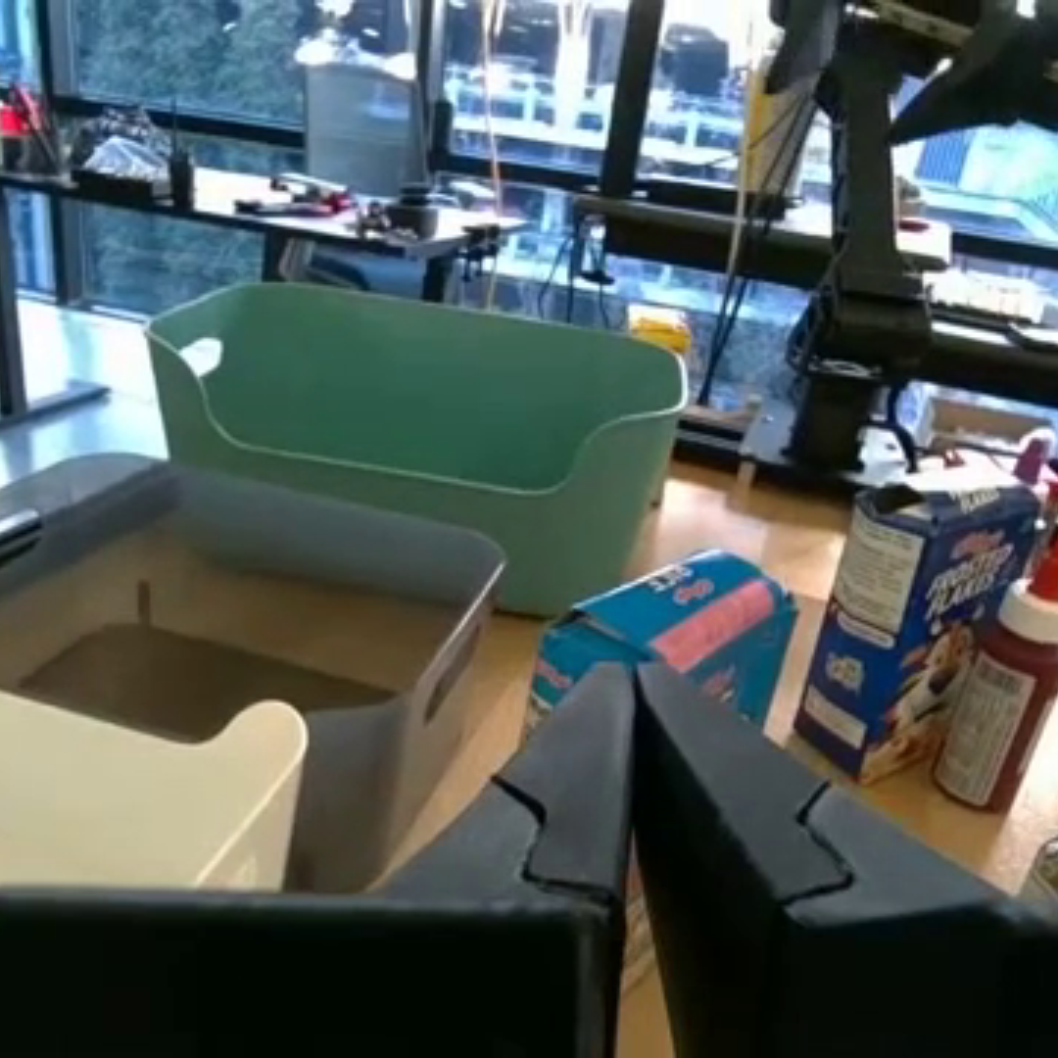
What's the overall length of the blue cereal box located at column 941, row 542?
A) 134 millimeters
B) 249 millimeters
A)

What distance separates the blue cereal box located at column 941, row 542 from the camera?
A) 88 millimeters
B) 362 millimeters
C) 141 millimeters
D) 226 millimeters
B)

is the blue cereal box located at column 941, row 542 over 130 millimeters wide
A) Yes
B) No
B)

Tell me the distance from the viewpoint to the teal bin located at column 483, row 421.
A) 611 millimeters
B) 316 millimeters
A)

